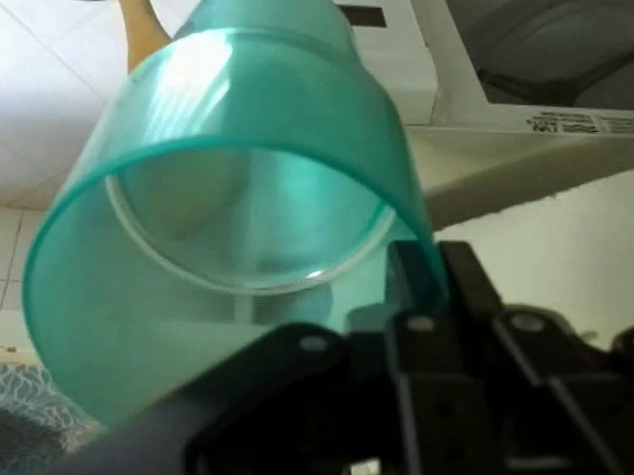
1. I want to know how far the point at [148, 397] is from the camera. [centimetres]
Approx. 18.1 cm.
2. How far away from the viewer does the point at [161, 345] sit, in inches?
Approx. 7.6 in.
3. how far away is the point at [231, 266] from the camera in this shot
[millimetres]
Approx. 213 mm.
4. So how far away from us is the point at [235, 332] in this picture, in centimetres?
Approx. 20.4 cm.
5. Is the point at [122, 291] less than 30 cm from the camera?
Yes.
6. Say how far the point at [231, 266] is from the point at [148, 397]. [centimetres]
Approx. 4.7 cm.
